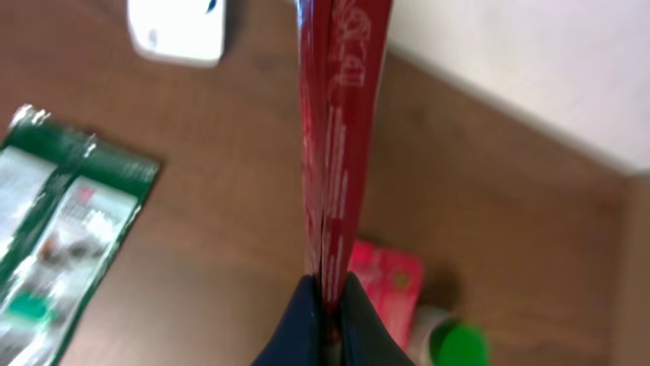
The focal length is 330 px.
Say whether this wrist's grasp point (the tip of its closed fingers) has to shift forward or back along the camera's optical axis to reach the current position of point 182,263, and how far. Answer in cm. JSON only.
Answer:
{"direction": "forward", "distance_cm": 26.2}

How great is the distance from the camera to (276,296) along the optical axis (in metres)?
0.38

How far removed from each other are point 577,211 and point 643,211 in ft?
0.49

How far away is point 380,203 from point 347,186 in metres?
0.37

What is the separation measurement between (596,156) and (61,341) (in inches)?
31.96

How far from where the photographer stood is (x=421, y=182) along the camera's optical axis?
1.521 ft

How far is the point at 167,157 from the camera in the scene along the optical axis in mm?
364

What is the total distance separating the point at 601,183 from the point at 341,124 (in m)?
0.71

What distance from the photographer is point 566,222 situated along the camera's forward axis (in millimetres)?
544

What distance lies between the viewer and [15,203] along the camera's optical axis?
30.7cm

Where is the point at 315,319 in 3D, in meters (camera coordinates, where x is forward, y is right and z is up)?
(0.069, -0.001, -0.029)

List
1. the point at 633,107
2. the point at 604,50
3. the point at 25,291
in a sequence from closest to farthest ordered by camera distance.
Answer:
the point at 25,291
the point at 604,50
the point at 633,107

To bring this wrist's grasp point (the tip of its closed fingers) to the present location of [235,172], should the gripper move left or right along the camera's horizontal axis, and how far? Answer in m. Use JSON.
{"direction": "left", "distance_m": 0.101}

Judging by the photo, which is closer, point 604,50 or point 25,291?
point 25,291

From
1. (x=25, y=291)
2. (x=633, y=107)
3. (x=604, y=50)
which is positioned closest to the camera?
(x=25, y=291)

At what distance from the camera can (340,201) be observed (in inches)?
3.03

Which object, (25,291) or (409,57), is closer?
(25,291)

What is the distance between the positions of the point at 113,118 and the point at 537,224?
61.0 cm

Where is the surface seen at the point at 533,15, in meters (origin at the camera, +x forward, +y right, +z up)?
(0.367, 0.238, 0.187)

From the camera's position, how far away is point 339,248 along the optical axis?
0.08 meters

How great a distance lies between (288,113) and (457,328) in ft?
1.05

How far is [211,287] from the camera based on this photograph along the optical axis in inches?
14.32

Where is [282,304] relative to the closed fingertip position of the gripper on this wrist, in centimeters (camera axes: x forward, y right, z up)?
(29.1, -4.6, -10.9)

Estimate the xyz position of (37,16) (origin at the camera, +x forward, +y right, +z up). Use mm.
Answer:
(340, -297, 171)

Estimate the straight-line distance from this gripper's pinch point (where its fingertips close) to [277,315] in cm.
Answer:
31.6

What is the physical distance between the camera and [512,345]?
0.48 metres

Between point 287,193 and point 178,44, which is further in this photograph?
point 287,193
